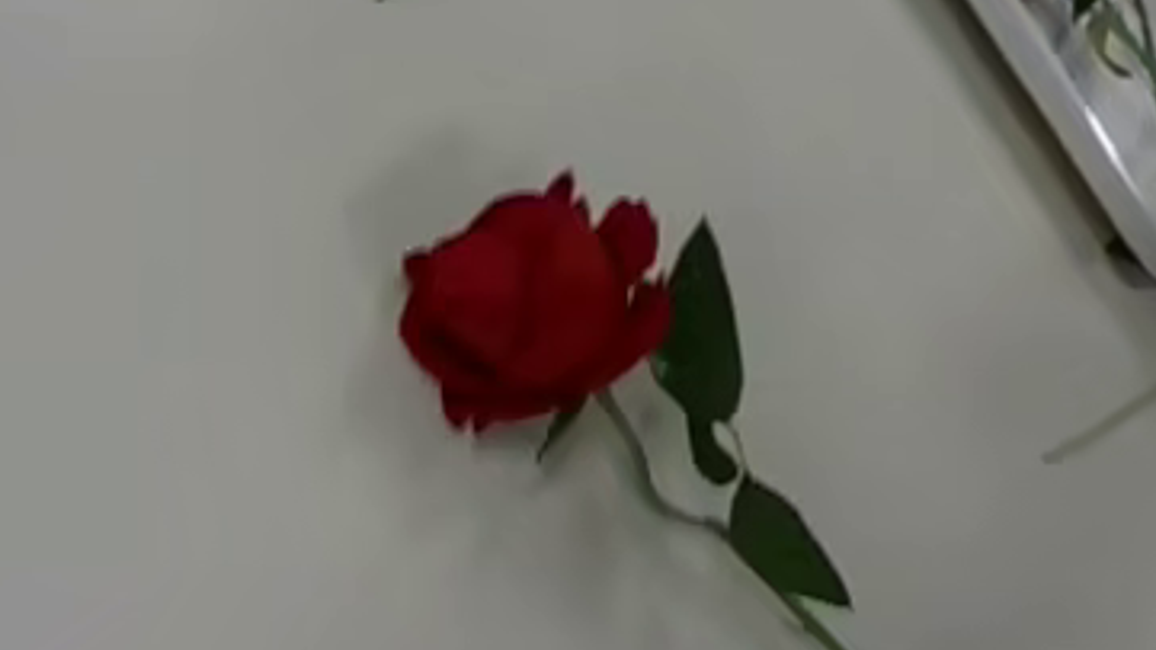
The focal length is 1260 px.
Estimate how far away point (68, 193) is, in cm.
36.7
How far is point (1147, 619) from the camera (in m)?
0.67
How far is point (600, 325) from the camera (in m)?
0.41
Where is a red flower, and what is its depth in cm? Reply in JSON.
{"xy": [526, 308], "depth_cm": 39.7}
